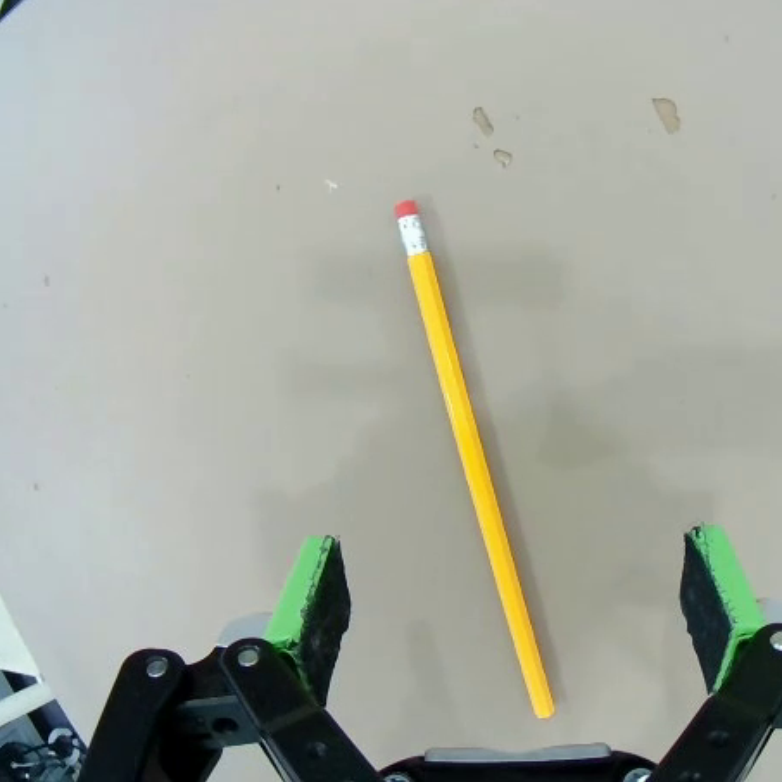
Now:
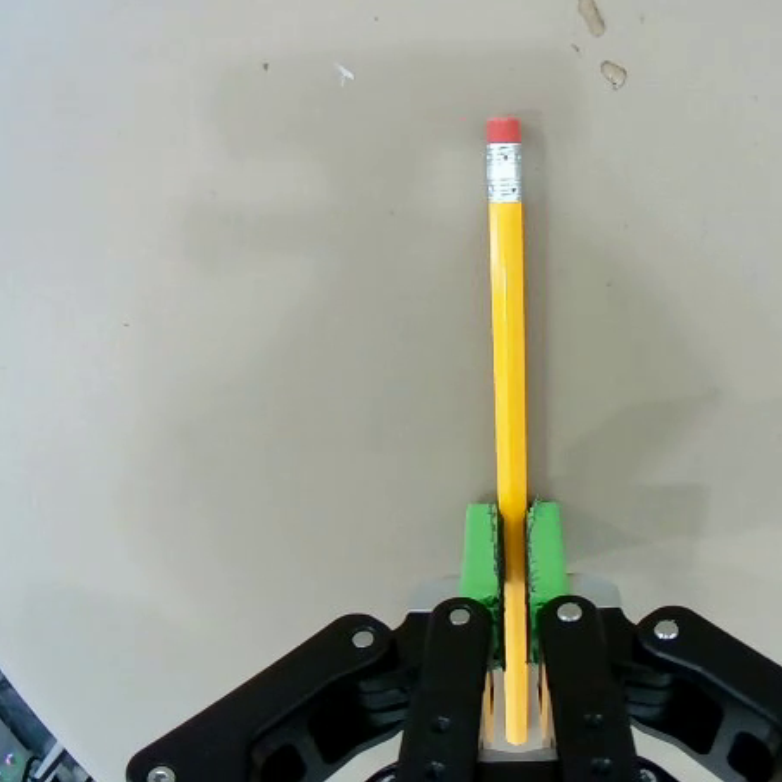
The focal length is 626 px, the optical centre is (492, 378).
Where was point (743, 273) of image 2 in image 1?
[621, 279]
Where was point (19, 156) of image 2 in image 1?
[108, 260]
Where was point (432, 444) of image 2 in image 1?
[415, 441]
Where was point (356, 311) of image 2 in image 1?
[352, 346]
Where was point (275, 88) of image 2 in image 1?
[286, 200]
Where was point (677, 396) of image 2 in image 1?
[591, 380]
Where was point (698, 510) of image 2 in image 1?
[631, 474]
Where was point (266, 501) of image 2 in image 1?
[298, 505]
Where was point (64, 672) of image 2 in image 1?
hidden
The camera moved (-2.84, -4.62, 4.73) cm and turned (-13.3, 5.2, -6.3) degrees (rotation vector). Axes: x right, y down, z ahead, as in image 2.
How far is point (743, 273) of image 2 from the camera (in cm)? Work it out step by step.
In image 1: (621, 279)
Lens distortion: too large to triangulate
Depth by eye ≈ 13.3 cm
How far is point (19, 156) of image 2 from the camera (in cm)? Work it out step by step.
In image 1: (108, 260)
Lens distortion: too large to triangulate
Depth by eye ≈ 12.8 cm
